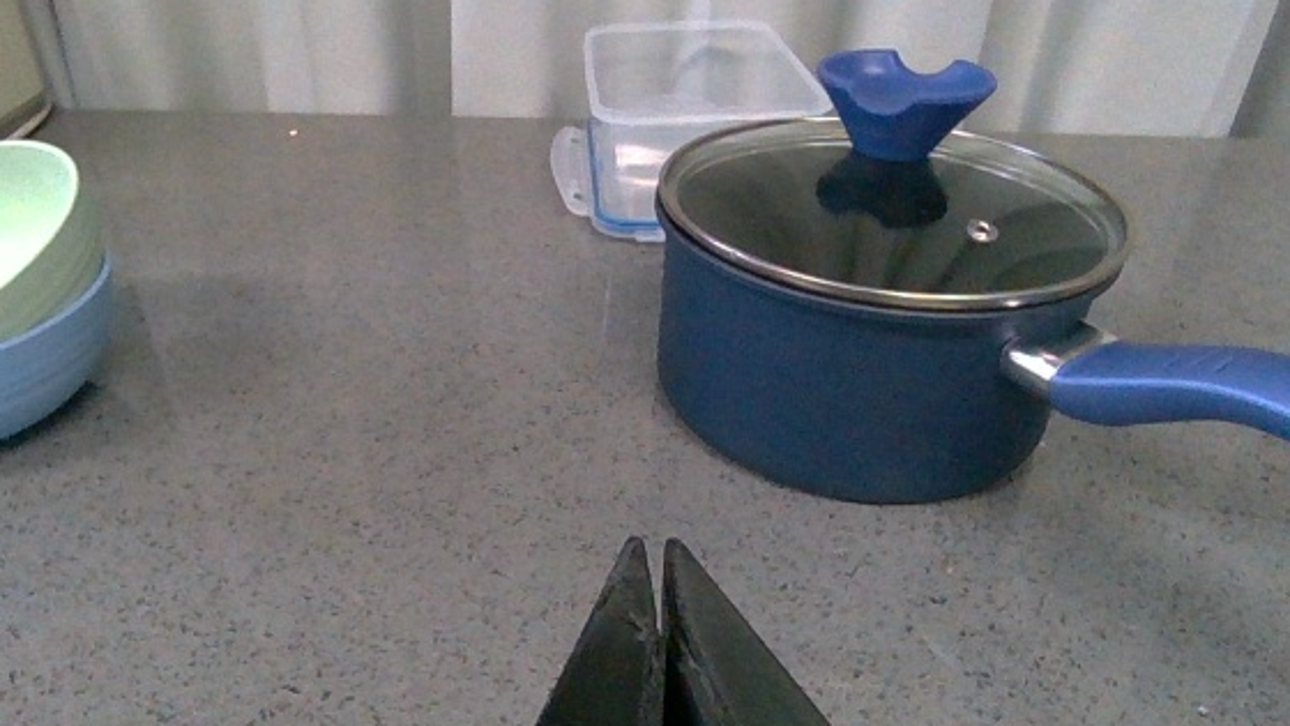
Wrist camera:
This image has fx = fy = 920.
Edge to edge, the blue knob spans 5 cm.
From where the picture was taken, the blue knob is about 31 cm away.
